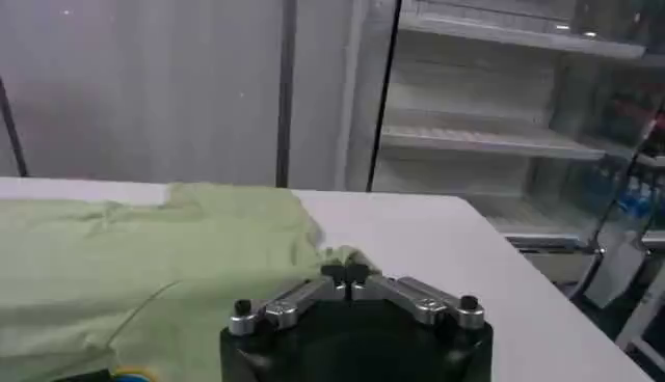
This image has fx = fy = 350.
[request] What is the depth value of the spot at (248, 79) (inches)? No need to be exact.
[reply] approx. 64 in
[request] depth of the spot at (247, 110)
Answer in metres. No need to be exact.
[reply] approx. 1.68 m
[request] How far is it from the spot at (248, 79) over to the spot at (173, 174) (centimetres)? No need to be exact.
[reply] approx. 63 cm
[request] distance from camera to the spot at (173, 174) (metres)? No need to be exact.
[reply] approx. 1.76 m
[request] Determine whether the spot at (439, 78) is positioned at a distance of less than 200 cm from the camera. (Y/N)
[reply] Y
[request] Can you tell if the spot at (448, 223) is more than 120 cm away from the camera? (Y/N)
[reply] N
